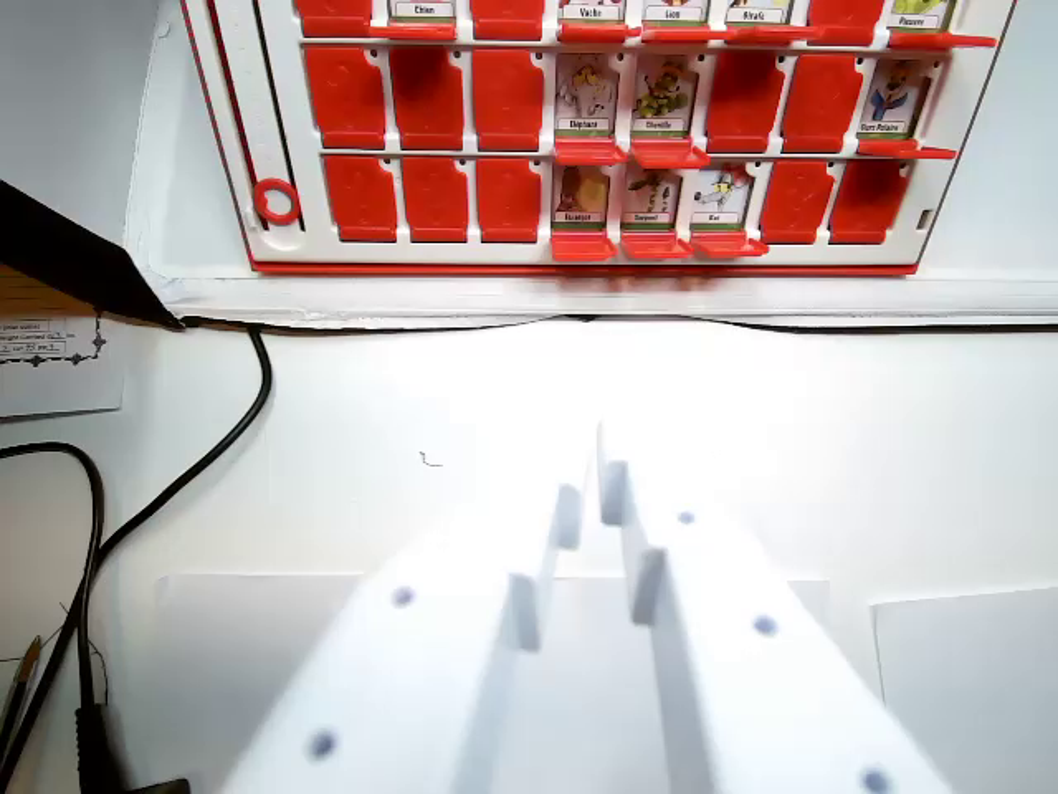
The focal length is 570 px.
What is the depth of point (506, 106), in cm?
22.7
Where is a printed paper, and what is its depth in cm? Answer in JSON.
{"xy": [58, 358], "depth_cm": 26.8}
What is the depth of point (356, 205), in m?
0.247
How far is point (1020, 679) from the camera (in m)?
0.243
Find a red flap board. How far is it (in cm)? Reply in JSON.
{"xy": [265, 118], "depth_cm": 22.8}
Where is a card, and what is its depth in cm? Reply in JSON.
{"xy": [584, 100], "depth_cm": 23.4}
